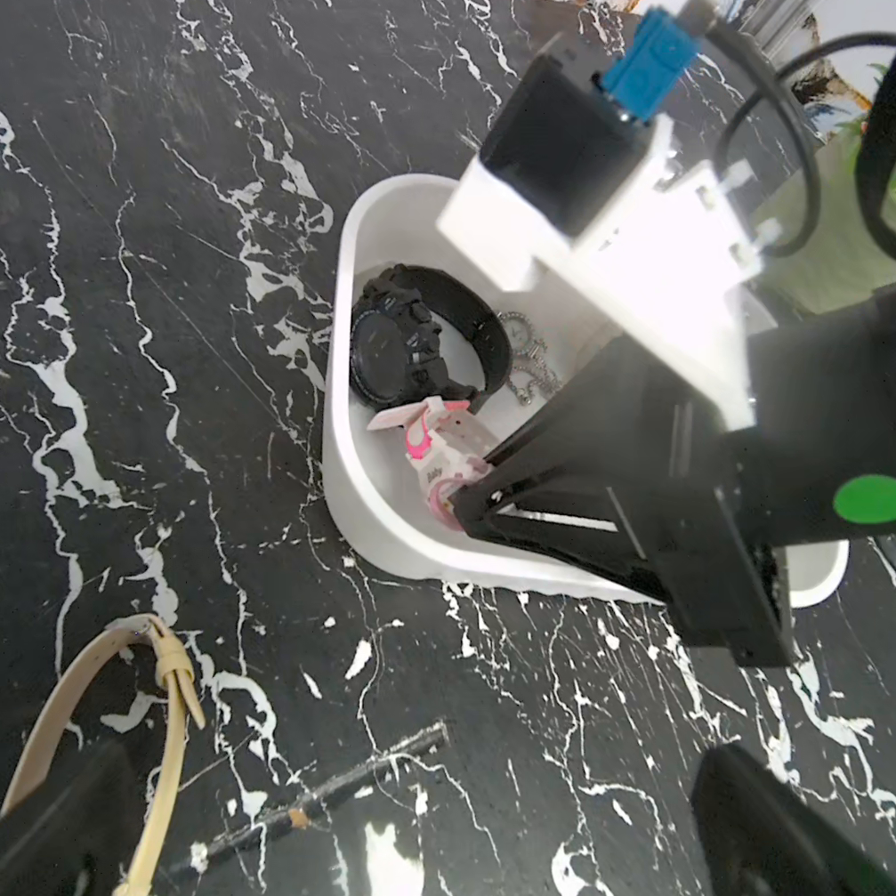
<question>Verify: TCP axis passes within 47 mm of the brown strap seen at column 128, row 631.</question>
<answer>no</answer>
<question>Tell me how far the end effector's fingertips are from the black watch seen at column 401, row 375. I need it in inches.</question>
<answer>approx. 6.5 in</answer>
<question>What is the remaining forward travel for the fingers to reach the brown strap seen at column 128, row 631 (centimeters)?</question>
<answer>approx. 8.6 cm</answer>
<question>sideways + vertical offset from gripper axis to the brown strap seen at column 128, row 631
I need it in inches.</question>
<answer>left by 3.7 in, down by 2.1 in</answer>
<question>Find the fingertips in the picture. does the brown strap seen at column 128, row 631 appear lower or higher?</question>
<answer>higher</answer>
